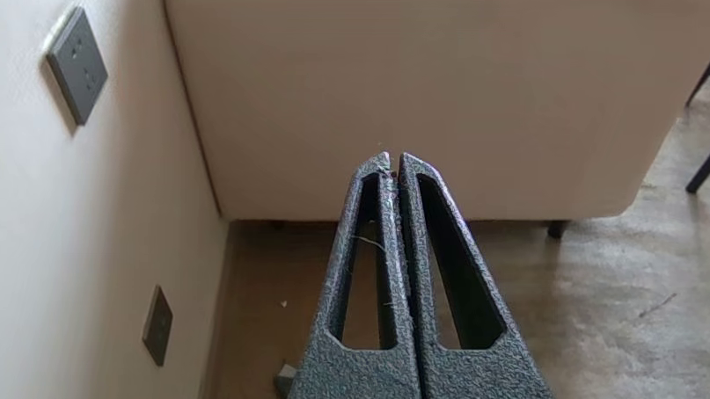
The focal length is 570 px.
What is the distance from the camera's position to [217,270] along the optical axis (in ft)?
3.814

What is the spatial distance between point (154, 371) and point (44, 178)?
371mm

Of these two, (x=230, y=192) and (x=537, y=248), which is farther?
(x=537, y=248)

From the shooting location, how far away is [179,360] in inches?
34.92

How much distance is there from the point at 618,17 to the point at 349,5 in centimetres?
39.0

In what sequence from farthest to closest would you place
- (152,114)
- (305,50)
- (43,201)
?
(305,50) > (152,114) > (43,201)

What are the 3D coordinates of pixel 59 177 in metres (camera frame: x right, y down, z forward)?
(-0.270, -0.020, 0.518)

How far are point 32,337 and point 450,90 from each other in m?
0.692

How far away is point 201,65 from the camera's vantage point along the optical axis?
0.889m

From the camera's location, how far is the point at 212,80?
0.910 meters

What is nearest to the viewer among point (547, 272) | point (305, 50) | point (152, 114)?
point (152, 114)

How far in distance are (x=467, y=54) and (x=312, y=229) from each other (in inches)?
24.10

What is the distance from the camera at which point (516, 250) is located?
4.287 feet

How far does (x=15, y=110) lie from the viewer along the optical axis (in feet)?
1.472

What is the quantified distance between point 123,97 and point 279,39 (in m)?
0.274

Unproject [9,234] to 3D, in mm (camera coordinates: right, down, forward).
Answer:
(-269, 27, 439)

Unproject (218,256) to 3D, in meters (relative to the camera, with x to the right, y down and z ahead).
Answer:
(-0.279, 0.117, 1.164)

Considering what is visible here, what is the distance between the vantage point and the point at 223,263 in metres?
1.210

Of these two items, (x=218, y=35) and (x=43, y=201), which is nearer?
(x=43, y=201)

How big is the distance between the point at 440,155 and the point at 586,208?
0.346m

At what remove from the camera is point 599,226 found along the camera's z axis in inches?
53.30

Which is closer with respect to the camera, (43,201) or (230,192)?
(43,201)

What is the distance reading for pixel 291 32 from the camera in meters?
0.850
